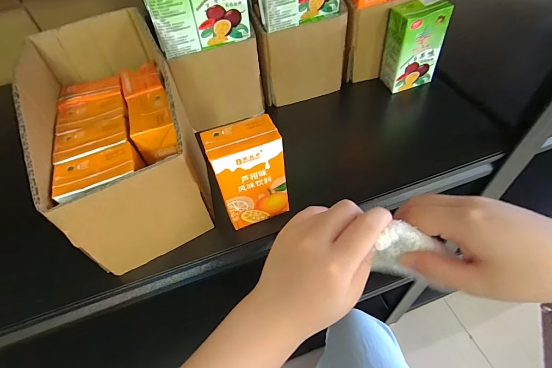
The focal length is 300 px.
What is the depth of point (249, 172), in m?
0.276
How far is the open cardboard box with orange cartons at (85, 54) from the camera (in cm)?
32.0
